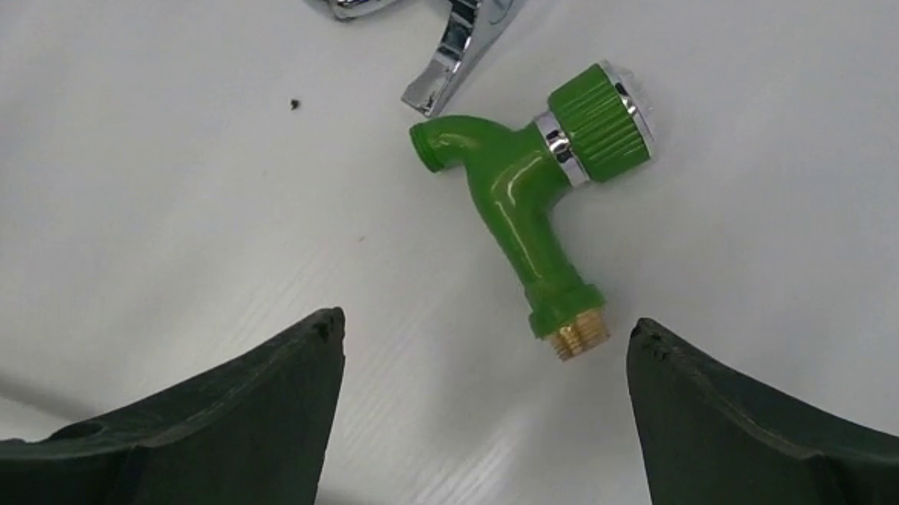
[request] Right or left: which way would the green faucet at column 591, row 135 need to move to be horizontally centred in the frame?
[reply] Left.
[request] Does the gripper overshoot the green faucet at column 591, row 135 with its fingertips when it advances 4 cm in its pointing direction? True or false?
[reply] False.
